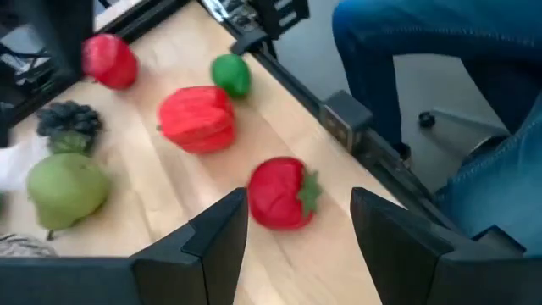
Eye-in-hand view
From the camera's view, which way should the gripper move to reach the red pepper at pixel (196, 119): left or right? left
After swapping the pear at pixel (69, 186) with the red pepper at pixel (196, 119), is the pear on the left or right side of the red pepper at pixel (196, 119), as seen by the camera? right
Ranking the objects by how close they appear to the image's bottom edge, closest first, does the pear rank above the red pepper at pixel (196, 119)? yes
